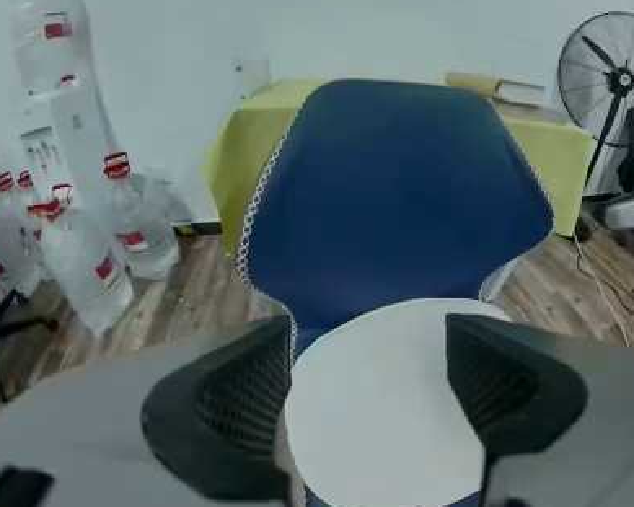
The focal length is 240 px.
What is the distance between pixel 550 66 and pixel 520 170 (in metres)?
1.389

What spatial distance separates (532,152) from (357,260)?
0.524 meters

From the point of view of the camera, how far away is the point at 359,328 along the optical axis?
17.07 inches

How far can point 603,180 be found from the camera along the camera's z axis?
4.054 ft

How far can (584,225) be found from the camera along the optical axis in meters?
1.150

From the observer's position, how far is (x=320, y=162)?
288mm

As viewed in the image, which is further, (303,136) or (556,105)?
(556,105)

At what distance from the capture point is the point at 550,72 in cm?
75.1

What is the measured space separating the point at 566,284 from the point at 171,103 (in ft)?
7.230

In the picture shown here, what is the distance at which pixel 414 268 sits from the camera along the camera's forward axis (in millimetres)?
386

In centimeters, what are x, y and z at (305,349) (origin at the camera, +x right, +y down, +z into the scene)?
(-2.4, 17.7, 46.5)

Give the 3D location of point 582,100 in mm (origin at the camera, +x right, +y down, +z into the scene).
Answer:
(1543, -833, 732)

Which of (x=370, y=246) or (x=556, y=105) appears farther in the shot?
(x=556, y=105)

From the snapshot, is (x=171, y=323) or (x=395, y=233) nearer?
(x=395, y=233)

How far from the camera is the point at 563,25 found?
54.1cm

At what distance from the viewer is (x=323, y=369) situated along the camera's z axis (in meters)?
0.403

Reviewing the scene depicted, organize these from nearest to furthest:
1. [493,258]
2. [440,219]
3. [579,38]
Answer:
[440,219] < [493,258] < [579,38]

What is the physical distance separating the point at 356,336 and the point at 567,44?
1.847 m

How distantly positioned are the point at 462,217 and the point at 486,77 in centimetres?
38.7

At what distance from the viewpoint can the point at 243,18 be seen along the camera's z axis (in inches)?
28.72

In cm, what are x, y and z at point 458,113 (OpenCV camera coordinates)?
(19.7, -19.4, 27.1)

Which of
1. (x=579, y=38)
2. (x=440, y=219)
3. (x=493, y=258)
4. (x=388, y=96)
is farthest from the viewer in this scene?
(x=579, y=38)

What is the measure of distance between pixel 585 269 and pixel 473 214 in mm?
1473
